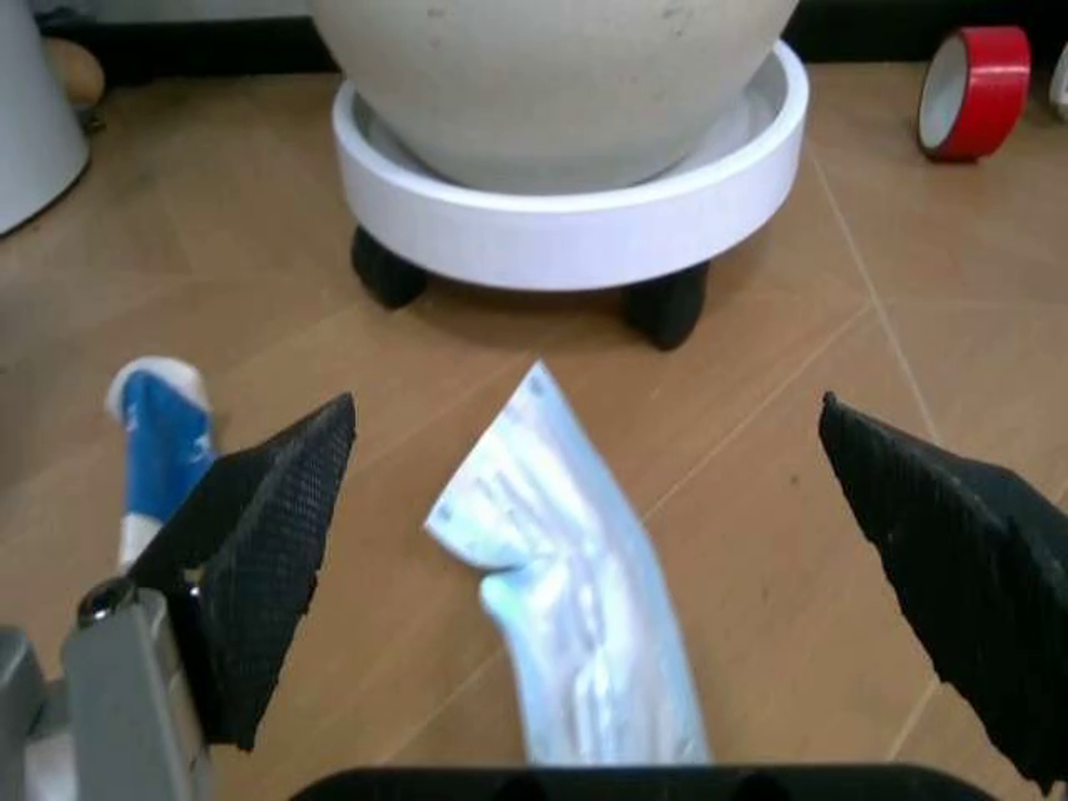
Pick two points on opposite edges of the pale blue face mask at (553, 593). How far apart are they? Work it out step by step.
Physical span ~ 8.5 cm
Edges: (495, 619), (652, 549)
Span in the image = sqrt((652 - 495)**2 + (619 - 549)**2) = 172 px
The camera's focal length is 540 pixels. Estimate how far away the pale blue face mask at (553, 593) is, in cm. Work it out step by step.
Depth = focal length * physical span / span in the image = 540 * 8.5 / 172 = 26.7 cm
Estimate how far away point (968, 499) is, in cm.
8.1
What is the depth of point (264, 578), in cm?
8.4
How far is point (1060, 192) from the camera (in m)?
0.51
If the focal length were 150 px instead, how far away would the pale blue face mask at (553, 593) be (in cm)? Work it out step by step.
Depth = focal length * physical span / span in the image = 150 * 8.5 / 172 = 7.4 cm
